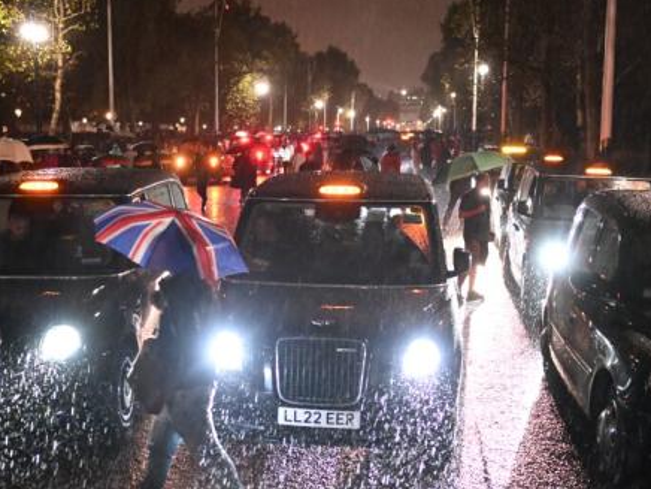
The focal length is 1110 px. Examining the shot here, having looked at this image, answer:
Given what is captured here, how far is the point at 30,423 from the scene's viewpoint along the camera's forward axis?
26.1ft

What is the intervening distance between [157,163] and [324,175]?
27.8 m

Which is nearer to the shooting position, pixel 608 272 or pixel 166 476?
pixel 166 476

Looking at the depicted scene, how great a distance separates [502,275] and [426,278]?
1026 cm

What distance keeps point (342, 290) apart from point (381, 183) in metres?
1.41

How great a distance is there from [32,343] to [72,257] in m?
1.26

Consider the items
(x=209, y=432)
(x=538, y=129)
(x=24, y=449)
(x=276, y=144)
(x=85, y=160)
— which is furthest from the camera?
(x=538, y=129)

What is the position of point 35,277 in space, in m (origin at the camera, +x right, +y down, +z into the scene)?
(-2.30, 0.26, 8.66)

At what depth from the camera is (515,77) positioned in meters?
60.1

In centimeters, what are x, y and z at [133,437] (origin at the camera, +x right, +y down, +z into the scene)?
(-152, 152, 863)

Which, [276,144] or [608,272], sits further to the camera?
[276,144]

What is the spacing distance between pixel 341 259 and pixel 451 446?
1768 mm

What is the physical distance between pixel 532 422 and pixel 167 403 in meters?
4.05

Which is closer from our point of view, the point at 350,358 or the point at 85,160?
the point at 350,358

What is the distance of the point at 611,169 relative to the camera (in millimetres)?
16601

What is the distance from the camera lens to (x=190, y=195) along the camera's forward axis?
35.6 metres

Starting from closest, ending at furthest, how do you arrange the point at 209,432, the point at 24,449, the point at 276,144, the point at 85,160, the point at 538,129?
the point at 209,432 → the point at 24,449 → the point at 85,160 → the point at 276,144 → the point at 538,129

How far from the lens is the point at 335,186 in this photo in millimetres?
9092

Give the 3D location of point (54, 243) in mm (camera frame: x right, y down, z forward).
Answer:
(-2241, -14, 9064)

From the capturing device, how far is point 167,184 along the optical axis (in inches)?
411

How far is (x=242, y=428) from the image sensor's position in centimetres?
777

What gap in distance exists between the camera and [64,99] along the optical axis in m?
77.9

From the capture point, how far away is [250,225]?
9.14m
